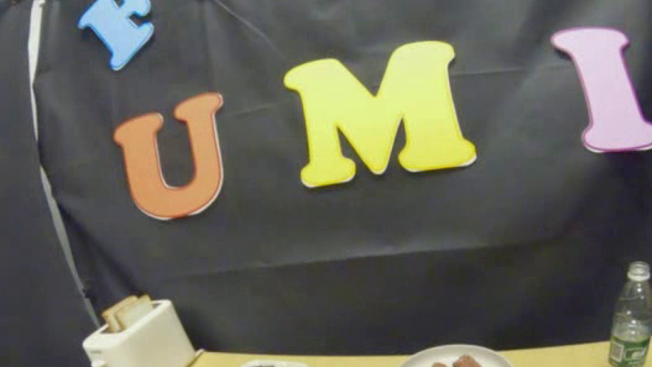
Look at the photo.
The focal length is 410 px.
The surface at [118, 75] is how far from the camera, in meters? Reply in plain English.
Seen from the camera, the surface at [118, 75] lies at a depth of 0.922 meters.
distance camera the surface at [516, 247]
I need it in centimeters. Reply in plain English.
The surface at [516, 247] is at a depth of 69.6 centimeters.
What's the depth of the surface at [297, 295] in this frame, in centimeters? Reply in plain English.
The distance from the camera to the surface at [297, 295] is 82.4 centimeters.
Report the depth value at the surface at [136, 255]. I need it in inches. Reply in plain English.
The distance from the camera to the surface at [136, 255] is 35.7 inches.
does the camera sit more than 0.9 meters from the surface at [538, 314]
no
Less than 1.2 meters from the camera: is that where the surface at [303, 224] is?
yes
